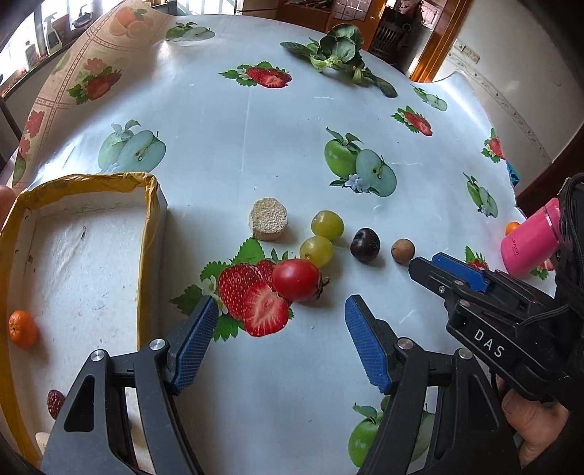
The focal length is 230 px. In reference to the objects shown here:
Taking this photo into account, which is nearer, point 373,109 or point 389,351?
point 389,351

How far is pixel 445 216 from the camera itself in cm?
22.2

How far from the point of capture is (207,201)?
183 millimetres

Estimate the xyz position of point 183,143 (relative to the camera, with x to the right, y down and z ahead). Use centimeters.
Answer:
(-9.7, -9.7, 19.6)

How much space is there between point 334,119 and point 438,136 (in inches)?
8.63

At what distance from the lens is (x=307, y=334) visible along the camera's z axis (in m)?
0.150

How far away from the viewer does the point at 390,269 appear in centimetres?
18.2

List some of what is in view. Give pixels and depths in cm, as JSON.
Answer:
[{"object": "table", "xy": [255, 120], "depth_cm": 21.5}, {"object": "tomato", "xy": [296, 280], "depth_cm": 14.3}, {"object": "green grape", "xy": [316, 250], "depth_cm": 16.0}]

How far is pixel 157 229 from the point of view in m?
0.143

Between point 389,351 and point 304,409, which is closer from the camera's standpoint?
point 389,351

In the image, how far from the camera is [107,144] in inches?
7.15

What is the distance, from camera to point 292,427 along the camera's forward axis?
0.379 ft

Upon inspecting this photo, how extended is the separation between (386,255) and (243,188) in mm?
142

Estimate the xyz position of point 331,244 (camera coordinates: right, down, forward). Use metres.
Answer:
(0.038, 0.004, 0.168)

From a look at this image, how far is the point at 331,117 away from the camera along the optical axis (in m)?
0.239

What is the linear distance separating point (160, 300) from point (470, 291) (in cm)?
20.6

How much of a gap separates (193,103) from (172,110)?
0.082 feet

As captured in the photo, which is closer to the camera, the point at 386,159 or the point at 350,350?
the point at 350,350
